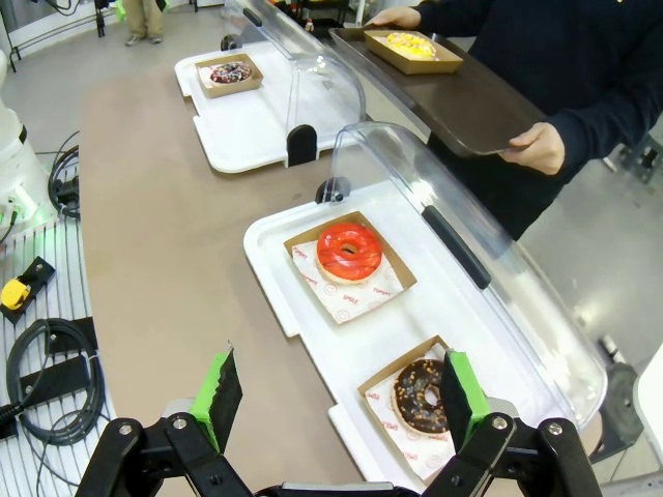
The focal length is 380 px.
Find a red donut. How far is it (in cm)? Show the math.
Position in the image: (348, 247)
Edges: (317, 253), (381, 253)
Span in the image = 381 − 317 = 64 px
Real span ≈ 8.7 cm
Depth = focal length × real span ÷ span in the image = 380 × 8.7 ÷ 64 = 51.7 cm
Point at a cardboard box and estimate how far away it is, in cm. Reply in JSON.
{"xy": [214, 90], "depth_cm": 71.2}
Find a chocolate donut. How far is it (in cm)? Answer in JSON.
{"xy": [420, 377], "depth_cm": 41.6}
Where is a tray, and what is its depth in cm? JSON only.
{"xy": [470, 109], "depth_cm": 51.5}
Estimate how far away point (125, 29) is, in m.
2.724
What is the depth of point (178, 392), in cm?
40.7
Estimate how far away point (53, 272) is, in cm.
61.7
